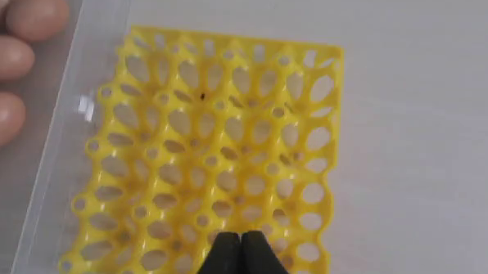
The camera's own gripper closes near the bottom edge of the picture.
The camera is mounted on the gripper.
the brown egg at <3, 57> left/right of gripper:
Left
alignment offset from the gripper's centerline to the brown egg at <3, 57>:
Left 197 mm, up 26 mm
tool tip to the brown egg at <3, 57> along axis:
257 mm
